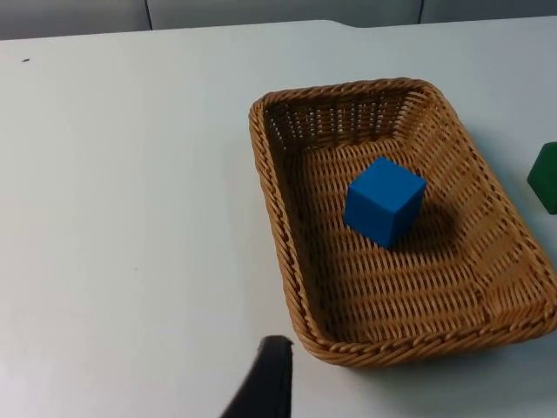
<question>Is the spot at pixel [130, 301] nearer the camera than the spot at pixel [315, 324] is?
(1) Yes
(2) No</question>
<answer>2</answer>
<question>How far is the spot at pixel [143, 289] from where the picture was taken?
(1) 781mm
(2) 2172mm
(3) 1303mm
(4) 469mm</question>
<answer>4</answer>
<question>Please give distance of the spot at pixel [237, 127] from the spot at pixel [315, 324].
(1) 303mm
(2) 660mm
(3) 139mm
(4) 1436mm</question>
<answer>1</answer>
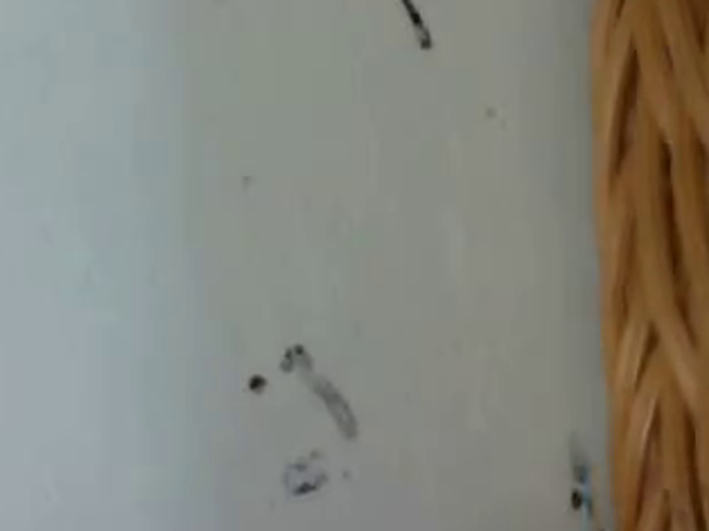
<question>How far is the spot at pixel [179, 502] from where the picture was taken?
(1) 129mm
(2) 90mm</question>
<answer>1</answer>
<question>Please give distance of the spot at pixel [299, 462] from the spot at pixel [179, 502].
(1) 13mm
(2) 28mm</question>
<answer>1</answer>
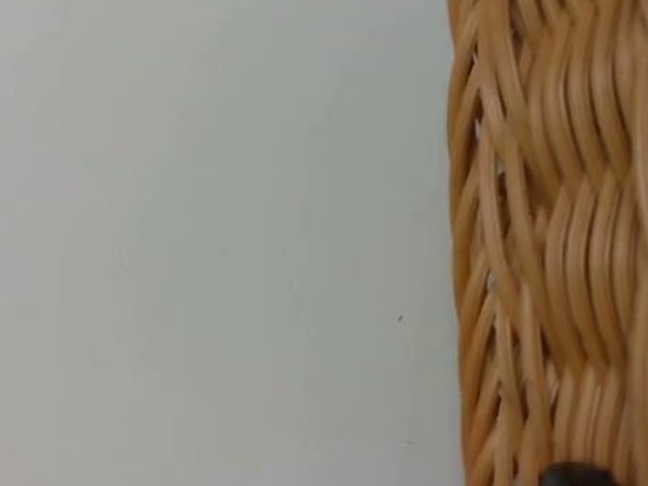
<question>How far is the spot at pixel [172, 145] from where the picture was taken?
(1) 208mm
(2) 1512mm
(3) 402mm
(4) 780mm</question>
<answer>1</answer>
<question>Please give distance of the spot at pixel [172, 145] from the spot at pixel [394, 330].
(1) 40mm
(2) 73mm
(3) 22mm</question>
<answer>2</answer>
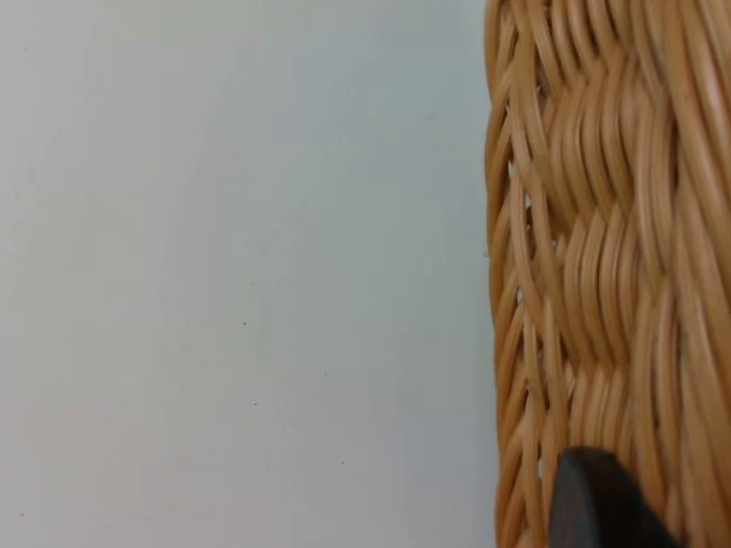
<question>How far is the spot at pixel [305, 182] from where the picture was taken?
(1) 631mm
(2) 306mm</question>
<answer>2</answer>
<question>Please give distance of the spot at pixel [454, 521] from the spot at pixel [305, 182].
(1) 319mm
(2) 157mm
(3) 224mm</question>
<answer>2</answer>
